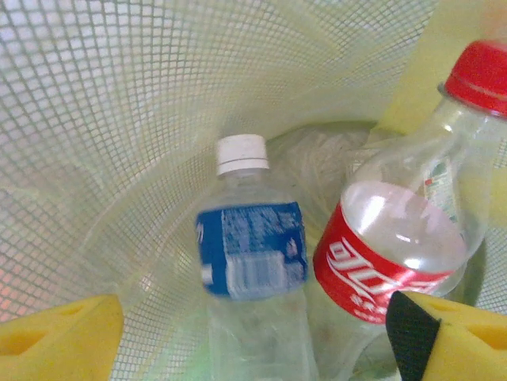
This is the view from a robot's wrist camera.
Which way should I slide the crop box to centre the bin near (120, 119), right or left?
Left
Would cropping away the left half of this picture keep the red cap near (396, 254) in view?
Yes
